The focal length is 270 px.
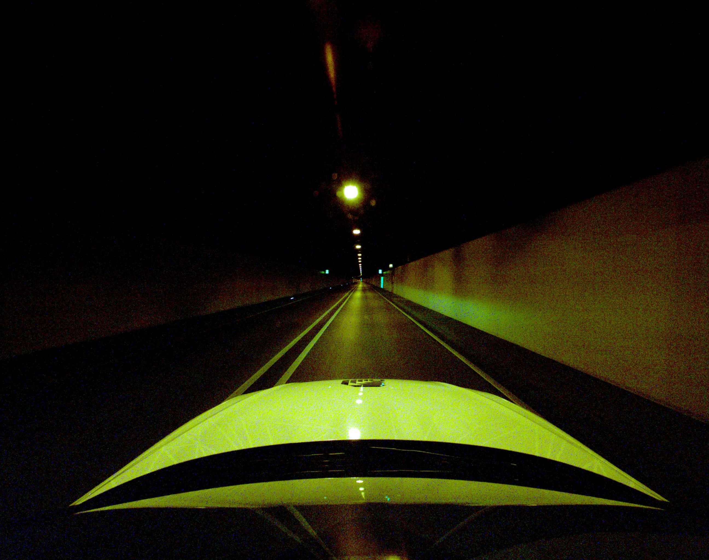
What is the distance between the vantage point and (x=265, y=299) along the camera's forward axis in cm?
1704

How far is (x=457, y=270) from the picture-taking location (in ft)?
30.4

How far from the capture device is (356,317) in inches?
422

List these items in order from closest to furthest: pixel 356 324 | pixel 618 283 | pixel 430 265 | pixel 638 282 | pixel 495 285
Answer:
pixel 638 282 < pixel 618 283 < pixel 495 285 < pixel 356 324 < pixel 430 265

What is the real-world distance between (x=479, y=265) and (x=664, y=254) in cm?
465

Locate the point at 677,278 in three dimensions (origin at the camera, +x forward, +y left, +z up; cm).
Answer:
(282, -339, 0)

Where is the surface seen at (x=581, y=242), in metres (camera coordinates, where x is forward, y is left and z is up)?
(4.09, -3.42, 0.55)

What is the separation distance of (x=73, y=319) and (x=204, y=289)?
15.4ft

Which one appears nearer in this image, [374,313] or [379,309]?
[374,313]

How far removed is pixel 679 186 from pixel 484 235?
4.51 metres

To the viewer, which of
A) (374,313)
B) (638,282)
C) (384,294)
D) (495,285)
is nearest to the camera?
(638,282)

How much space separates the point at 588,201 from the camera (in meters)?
3.98

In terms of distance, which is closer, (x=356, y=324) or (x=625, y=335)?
(x=625, y=335)

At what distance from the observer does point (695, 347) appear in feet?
8.76

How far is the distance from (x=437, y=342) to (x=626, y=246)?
391cm

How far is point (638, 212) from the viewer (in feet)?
10.6

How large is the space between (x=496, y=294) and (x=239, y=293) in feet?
38.3

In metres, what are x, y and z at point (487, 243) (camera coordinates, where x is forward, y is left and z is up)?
(7.17, -3.46, 0.94)

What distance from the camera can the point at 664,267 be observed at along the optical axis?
2.96 meters

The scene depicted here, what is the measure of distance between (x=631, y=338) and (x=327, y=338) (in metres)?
5.65

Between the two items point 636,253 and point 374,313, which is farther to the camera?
point 374,313

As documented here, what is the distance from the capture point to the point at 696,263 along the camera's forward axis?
2.67 meters

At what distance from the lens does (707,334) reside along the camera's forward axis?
2.57m
